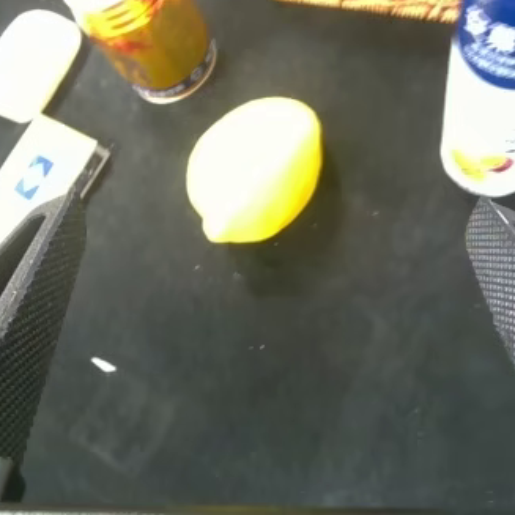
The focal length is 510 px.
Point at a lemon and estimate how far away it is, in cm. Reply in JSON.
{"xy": [254, 169], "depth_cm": 26.3}
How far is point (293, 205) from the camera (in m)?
0.272
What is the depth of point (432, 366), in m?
0.248
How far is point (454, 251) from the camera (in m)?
0.261
